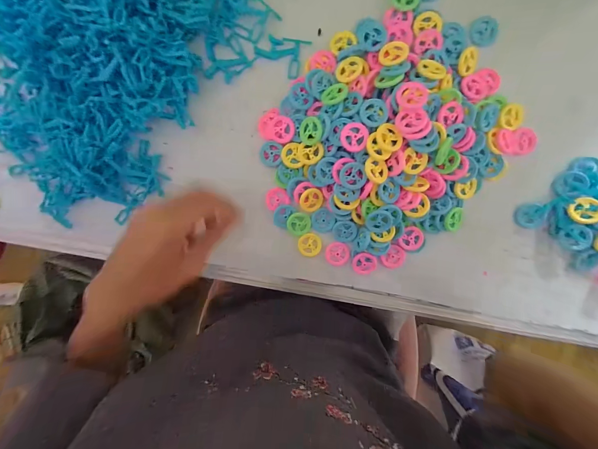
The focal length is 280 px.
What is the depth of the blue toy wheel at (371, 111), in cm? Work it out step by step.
Endpoints: (373, 98), (374, 128)
Actual size ≈ 3.2 cm
Size in pixels = √((374 - 373)² + (128 - 98)²) = 30 px
Depth = focal length × actual size / size in pixels = 280 × 3.2 / 30 = 29.9 cm
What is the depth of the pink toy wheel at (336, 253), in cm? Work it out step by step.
Endpoints: (325, 253), (350, 253)
Actual size ≈ 3.2 cm
Size in pixels = 350 - 325 = 25 px
Depth = focal length × actual size / size in pixels = 280 × 3.2 / 25 = 35.8 cm
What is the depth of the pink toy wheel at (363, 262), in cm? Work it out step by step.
Endpoints: (351, 263), (377, 263)
Actual size ≈ 3.2 cm
Size in pixels = 377 - 351 = 26 px
Depth = focal length × actual size / size in pixels = 280 × 3.2 / 26 = 34.5 cm
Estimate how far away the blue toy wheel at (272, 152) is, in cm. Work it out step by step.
Endpoints: (271, 141), (271, 167)
Actual size ≈ 3.1 cm
Size in pixels = 167 - 141 = 26 px
Depth = focal length × actual size / size in pixels = 280 × 3.1 / 26 = 33.4 cm
